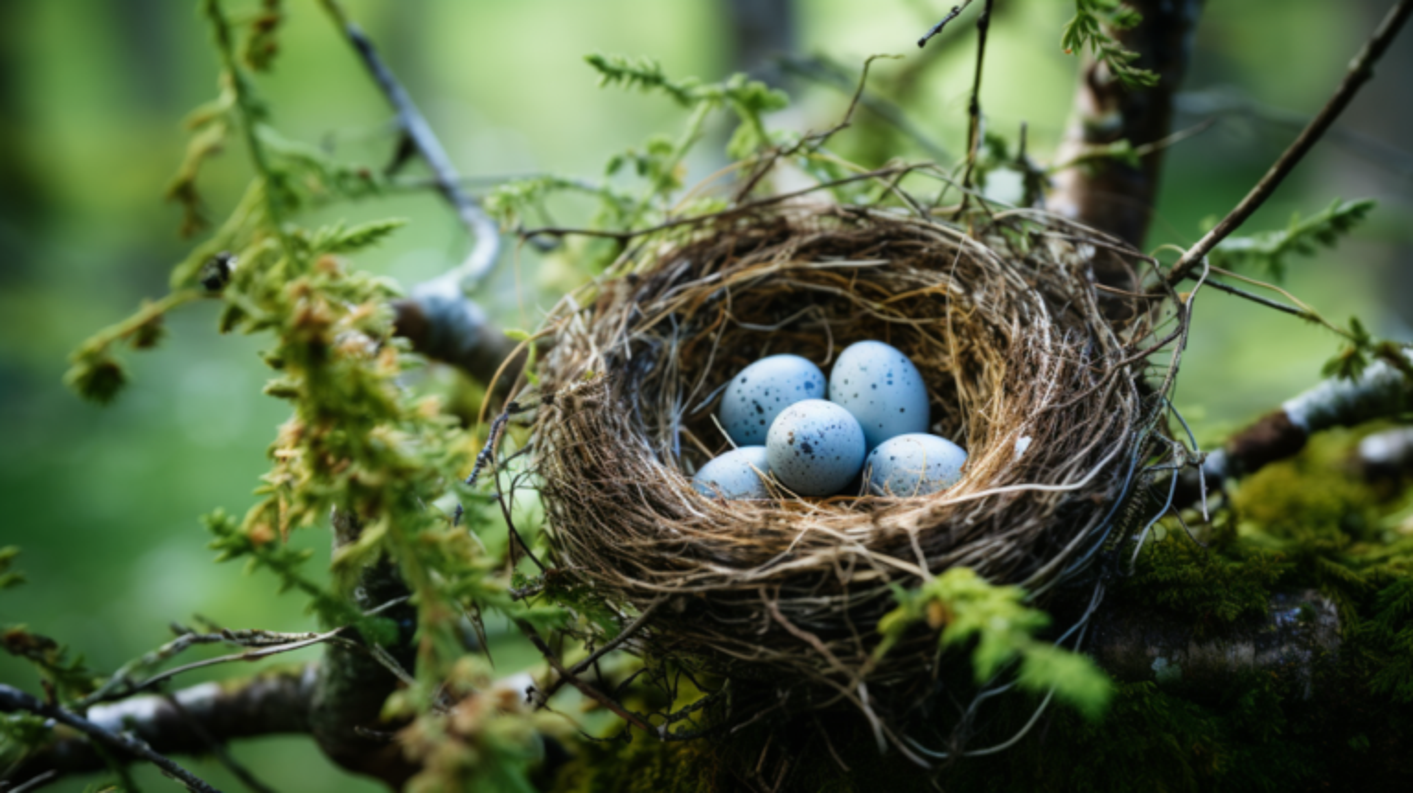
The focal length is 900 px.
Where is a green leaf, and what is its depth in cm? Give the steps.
Position in the image: (1292, 238)
Edges: (1213, 264), (1375, 205)
Apparent size = √((1375 − 1213)² + (264 − 205)²) = 172 px
Real size ≈ 4.5 cm
Distance = focal length × real size / apparent size = 900 × 4.5 / 172 = 23.5 cm
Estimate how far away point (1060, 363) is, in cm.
21.2
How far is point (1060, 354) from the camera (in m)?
0.21
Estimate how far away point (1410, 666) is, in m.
0.19
